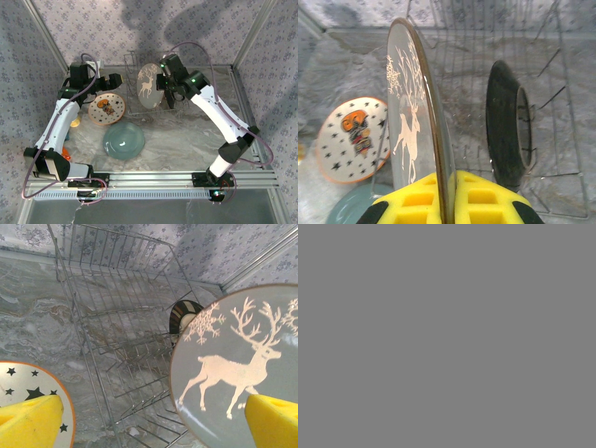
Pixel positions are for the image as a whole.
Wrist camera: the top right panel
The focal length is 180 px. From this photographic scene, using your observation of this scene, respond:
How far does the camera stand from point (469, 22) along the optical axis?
527 mm

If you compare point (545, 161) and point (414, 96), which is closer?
point (414, 96)

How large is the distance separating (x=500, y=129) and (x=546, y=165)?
227 mm

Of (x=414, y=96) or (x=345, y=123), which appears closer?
(x=414, y=96)

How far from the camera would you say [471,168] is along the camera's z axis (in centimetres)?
39.8

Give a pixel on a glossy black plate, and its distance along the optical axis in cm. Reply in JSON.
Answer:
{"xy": [505, 140], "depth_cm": 21.7}

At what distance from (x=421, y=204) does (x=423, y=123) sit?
0.211 ft

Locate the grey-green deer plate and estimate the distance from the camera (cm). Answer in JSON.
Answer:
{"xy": [407, 112], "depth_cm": 16.9}

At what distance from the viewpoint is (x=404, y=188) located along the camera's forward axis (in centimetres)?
7.3

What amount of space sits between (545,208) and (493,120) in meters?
0.254

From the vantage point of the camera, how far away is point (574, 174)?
35.7 cm

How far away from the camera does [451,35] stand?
1.773 ft

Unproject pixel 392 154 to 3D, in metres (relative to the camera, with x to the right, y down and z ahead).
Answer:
(-0.074, 0.056, 0.241)

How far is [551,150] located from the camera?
14.95 inches

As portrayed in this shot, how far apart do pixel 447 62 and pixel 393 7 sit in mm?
235

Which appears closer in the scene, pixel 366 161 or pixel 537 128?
pixel 537 128

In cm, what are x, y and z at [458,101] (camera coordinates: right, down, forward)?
(2.6, -2.8, 46.0)

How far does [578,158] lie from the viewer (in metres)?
0.366

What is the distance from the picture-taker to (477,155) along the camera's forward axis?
0.405m
